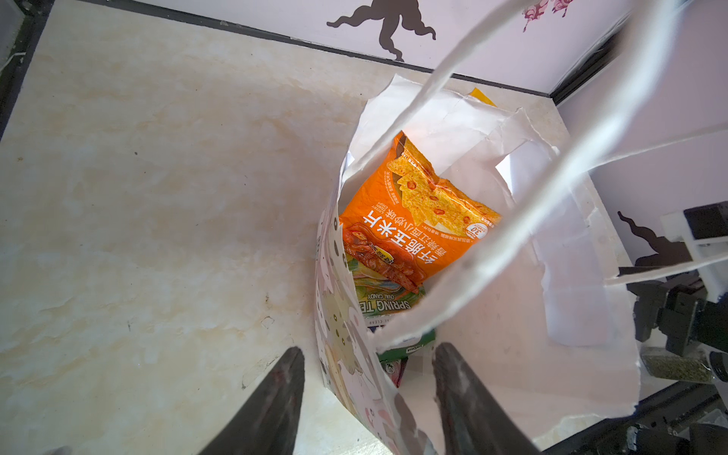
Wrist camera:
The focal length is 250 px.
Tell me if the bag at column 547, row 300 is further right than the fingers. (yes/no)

yes

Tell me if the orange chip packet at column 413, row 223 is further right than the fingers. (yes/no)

yes

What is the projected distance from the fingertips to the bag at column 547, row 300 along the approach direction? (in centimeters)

8.4 centimeters ahead.

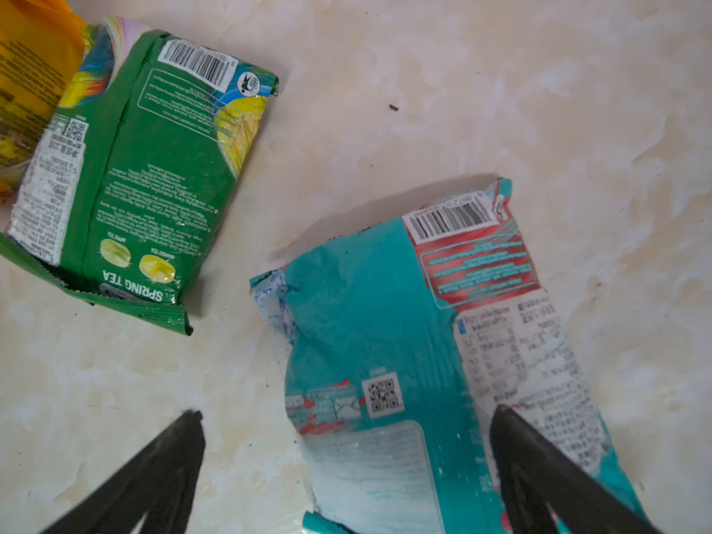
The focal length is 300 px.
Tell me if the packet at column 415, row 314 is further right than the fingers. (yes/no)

yes

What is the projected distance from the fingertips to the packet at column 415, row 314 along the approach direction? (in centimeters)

2.4 centimeters ahead.

